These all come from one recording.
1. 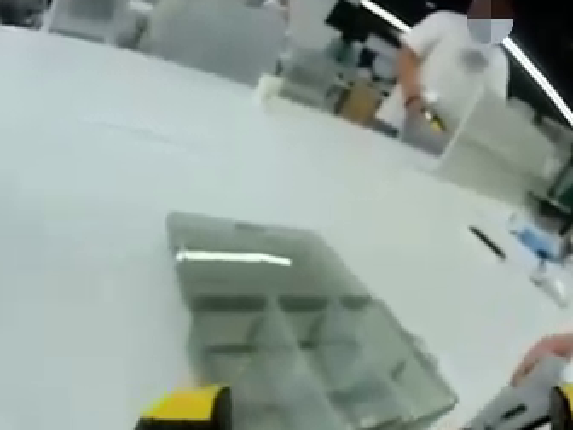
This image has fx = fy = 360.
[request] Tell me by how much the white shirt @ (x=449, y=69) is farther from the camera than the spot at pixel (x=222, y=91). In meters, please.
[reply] 0.484
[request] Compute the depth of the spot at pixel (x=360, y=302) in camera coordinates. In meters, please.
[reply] 0.292
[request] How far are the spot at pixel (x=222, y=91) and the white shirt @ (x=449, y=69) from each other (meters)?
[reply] 1.069
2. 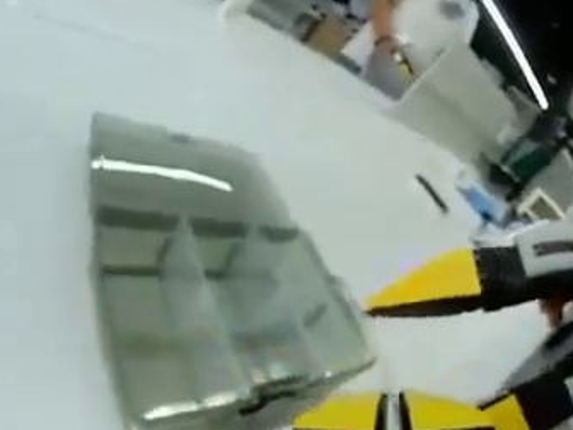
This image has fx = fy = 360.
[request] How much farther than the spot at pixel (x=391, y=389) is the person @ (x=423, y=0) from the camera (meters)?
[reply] 1.057
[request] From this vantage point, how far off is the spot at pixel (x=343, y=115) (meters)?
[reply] 0.815
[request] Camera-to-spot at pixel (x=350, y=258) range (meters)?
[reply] 0.388
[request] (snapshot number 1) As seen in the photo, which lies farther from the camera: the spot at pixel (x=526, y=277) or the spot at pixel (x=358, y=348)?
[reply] spot at pixel (x=526, y=277)
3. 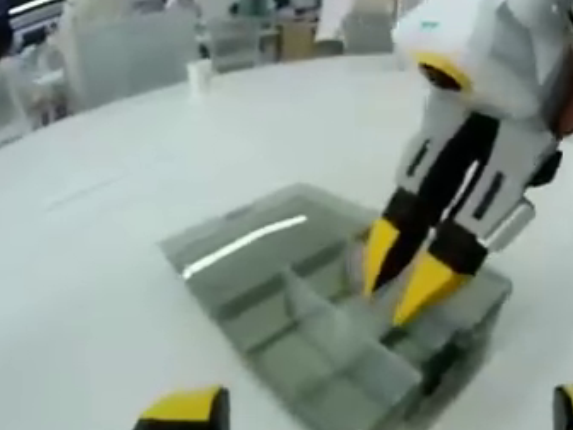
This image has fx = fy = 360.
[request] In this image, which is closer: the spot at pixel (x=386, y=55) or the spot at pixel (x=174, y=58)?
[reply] spot at pixel (x=174, y=58)
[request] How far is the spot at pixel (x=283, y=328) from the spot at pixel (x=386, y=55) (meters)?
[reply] 1.529
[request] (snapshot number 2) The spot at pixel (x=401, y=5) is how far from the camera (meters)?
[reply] 1.366
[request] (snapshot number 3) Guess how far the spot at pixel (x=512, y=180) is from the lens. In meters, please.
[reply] 0.148
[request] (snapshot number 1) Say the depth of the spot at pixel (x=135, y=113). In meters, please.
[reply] 0.569
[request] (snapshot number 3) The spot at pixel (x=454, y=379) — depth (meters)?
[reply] 0.202
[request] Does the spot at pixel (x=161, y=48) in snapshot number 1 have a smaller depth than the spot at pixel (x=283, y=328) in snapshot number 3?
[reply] No
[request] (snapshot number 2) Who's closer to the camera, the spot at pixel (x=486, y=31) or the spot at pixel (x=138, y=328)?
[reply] spot at pixel (x=138, y=328)
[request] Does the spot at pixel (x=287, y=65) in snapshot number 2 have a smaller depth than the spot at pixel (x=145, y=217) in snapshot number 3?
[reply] No
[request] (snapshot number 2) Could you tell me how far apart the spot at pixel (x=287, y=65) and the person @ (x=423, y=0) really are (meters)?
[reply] 0.940
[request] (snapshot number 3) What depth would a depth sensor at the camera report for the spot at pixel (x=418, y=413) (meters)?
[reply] 0.187
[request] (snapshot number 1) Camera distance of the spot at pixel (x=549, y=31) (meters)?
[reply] 3.303
